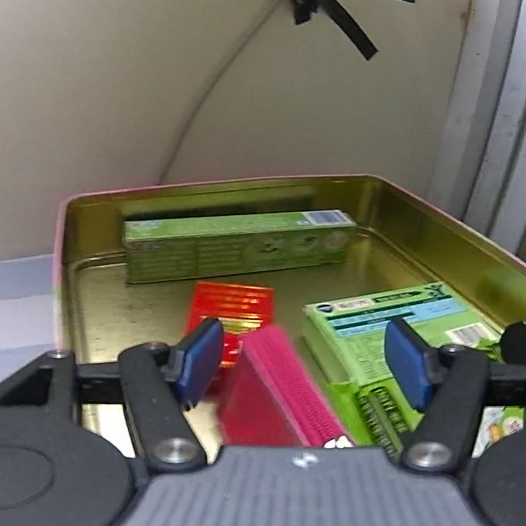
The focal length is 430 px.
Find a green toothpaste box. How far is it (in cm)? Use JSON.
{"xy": [235, 248], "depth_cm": 33.7}
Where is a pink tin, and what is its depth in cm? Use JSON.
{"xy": [221, 194], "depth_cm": 35.5}
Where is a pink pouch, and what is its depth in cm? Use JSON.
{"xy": [273, 393], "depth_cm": 16.1}
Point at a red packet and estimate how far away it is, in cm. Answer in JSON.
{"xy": [232, 309], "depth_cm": 27.1}
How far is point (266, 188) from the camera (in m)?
0.374
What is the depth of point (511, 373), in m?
0.089
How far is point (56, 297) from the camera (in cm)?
18.8
